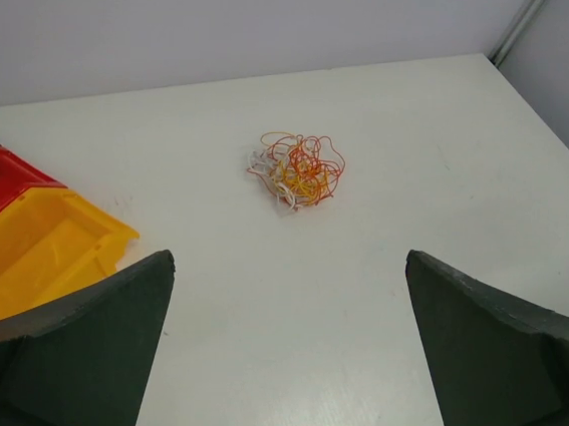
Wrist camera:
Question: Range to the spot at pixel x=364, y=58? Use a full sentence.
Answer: Seen from the camera, the spot at pixel x=364, y=58 lies at a depth of 807 mm.

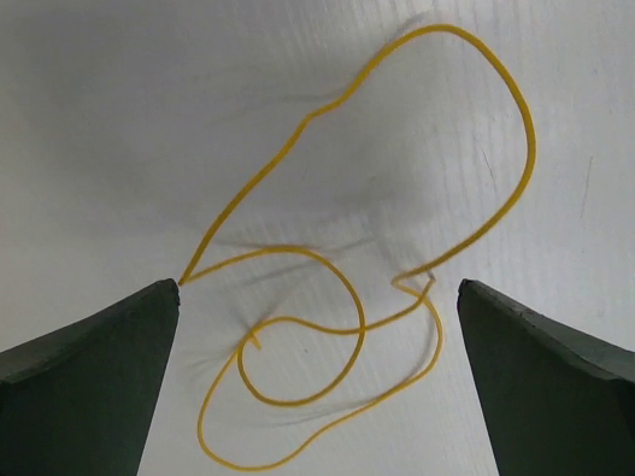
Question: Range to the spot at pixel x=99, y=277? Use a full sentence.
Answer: Seen from the camera, the spot at pixel x=99, y=277 lies at a depth of 177 mm.

